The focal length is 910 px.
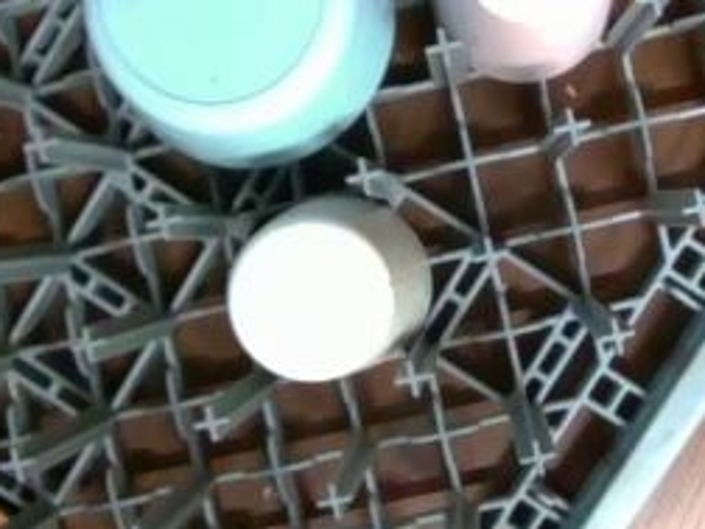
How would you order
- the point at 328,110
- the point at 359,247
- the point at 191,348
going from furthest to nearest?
the point at 191,348 → the point at 328,110 → the point at 359,247

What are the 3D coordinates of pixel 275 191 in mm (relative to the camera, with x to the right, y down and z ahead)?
(-33, -33, 415)

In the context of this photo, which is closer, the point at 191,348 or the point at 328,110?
the point at 328,110

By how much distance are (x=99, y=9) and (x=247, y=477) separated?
210 mm

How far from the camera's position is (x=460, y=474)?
410mm

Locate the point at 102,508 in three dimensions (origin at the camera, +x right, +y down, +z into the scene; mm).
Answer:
(-114, 113, 432)

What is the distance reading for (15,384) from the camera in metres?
0.434

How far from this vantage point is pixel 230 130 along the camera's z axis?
1.114ft

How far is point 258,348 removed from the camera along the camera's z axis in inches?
12.77

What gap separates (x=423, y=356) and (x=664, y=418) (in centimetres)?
10.9

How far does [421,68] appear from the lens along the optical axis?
403 mm

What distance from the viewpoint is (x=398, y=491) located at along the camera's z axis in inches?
16.41

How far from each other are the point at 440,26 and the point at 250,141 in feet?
0.333

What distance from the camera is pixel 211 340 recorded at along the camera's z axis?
1.402ft

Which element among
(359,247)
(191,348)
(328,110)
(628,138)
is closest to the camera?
(359,247)

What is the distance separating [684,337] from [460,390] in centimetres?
10.3

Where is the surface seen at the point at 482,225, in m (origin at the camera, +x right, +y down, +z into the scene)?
(0.059, -0.017, 0.399)

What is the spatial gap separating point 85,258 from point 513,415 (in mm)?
206

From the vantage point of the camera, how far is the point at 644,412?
1.282ft

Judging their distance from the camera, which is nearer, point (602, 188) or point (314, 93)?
point (314, 93)

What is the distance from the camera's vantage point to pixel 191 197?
0.421 meters

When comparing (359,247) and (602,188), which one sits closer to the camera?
(359,247)

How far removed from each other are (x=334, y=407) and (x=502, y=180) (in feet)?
0.421
